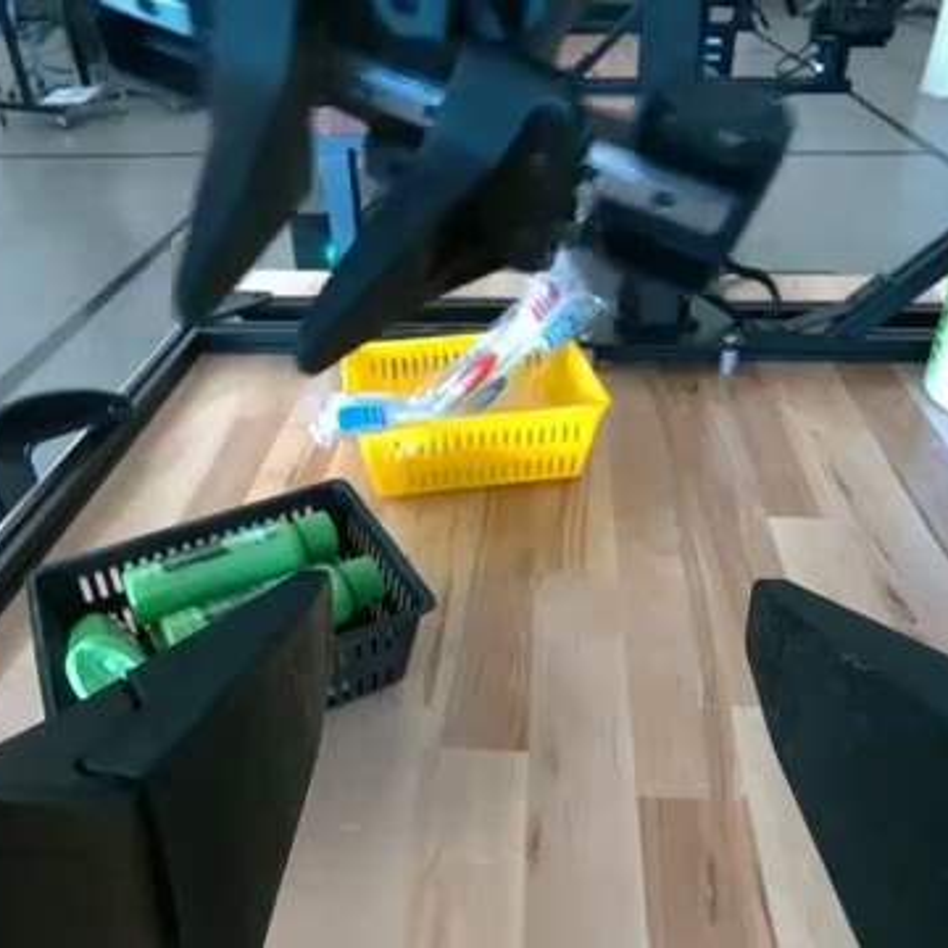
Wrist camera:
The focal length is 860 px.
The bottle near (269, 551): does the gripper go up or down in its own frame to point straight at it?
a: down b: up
a: down
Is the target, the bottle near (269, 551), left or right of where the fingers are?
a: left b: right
a: left
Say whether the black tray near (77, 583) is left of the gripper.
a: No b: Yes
b: Yes
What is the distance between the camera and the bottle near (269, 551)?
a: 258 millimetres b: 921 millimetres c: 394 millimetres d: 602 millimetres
c: 394 millimetres
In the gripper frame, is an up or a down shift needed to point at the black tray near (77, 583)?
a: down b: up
a: down
